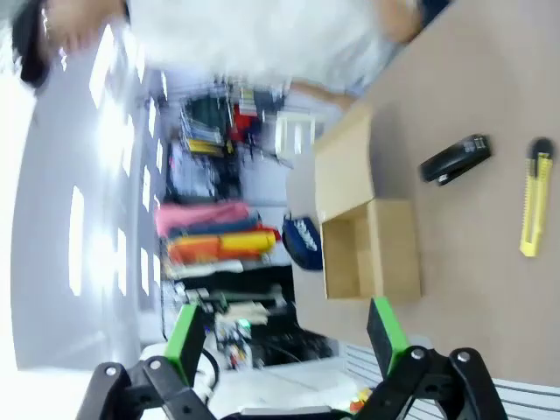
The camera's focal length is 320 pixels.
range to the surface at [19, 229]: 1.82 m
measured depth of the surface at [115, 235]: 4.44 m
Euclidean the surface at [374, 70]–the surface at [425, 318]: 0.57 m
farther object (the surface at [425, 318] | the surface at [216, 274]): the surface at [216, 274]
the surface at [437, 99] camera range: 0.47 m
d(the surface at [437, 99], the surface at [19, 229]): 2.62 m
the surface at [374, 70] camera distance: 0.69 m
